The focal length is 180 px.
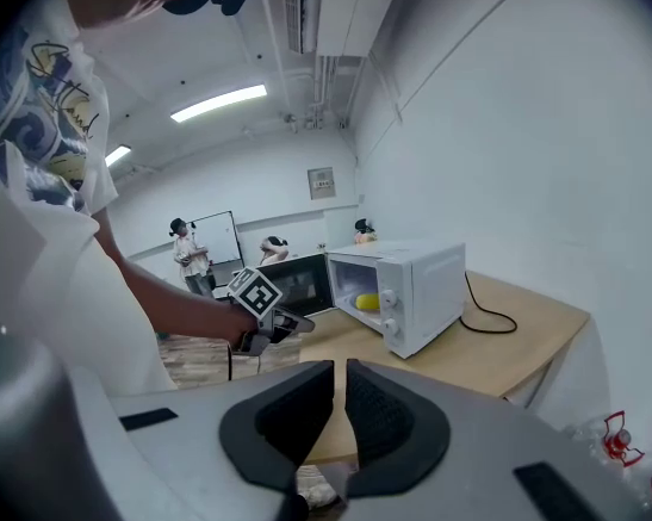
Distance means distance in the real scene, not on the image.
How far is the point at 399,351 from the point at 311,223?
2973 mm

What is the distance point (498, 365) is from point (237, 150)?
395.4 centimetres

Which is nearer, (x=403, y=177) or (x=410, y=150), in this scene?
(x=410, y=150)

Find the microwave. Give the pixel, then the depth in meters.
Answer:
(417, 281), 0.356 meters

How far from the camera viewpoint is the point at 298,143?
294.9cm

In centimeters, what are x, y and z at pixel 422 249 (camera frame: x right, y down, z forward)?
(25.2, -3.0, 43.3)

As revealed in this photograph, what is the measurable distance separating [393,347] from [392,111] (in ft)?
6.913

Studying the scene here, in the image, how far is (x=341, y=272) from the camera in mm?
747

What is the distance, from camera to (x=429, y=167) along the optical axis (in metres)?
1.156

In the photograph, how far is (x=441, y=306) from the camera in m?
0.416

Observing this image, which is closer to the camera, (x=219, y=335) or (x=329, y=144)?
(x=219, y=335)

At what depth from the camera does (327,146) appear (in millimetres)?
2998

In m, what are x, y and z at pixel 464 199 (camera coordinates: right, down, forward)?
(0.819, -0.377, 0.882)

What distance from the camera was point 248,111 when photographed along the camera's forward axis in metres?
2.262

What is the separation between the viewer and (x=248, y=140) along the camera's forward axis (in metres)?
2.845

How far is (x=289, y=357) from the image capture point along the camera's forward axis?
154.6 centimetres

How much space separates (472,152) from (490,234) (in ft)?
1.533

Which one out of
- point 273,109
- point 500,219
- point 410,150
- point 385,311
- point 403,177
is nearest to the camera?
point 385,311
